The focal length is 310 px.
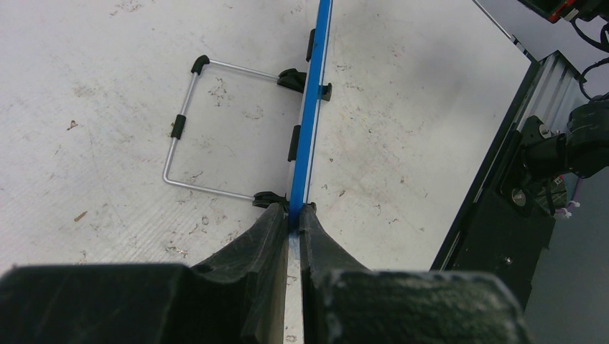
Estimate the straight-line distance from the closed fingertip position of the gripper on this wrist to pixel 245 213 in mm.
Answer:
202

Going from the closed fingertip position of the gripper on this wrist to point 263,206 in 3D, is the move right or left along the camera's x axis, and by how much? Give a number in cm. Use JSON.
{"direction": "left", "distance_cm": 3.9}

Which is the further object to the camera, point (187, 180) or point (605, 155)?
point (605, 155)

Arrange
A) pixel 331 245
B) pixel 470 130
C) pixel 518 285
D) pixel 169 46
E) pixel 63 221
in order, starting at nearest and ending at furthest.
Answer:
1. pixel 331 245
2. pixel 63 221
3. pixel 169 46
4. pixel 518 285
5. pixel 470 130

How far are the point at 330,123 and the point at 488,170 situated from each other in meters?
0.275

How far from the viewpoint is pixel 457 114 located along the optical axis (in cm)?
49.2

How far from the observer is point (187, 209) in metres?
0.323

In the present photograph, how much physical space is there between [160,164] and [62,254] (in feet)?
0.384

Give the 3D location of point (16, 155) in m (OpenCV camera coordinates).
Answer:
(-0.267, -0.019, 0.286)

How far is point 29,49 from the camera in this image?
312 mm

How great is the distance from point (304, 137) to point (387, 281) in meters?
0.116

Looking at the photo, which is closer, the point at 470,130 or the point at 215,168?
the point at 215,168

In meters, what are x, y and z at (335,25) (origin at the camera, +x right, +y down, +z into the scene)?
(0.049, -0.223, 0.457)

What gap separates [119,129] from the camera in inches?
12.65

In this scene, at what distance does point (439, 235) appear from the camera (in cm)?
42.1

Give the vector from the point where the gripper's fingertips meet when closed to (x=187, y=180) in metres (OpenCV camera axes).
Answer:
(-0.118, -0.012, 0.181)

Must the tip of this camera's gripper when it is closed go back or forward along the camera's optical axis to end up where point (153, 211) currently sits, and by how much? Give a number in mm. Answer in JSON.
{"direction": "forward", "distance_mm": 163}

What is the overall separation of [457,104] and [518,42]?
26.4 cm

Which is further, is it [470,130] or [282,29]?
[470,130]

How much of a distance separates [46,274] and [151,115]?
1.113 ft

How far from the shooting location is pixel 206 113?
35.6cm

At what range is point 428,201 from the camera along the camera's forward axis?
0.429m

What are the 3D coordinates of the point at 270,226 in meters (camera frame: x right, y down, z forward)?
(-0.011, 0.018, 0.109)

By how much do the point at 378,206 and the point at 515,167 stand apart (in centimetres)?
27.0

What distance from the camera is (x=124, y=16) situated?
0.354 meters

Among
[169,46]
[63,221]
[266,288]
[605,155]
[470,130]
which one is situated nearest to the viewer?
[266,288]

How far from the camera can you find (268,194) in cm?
35.1
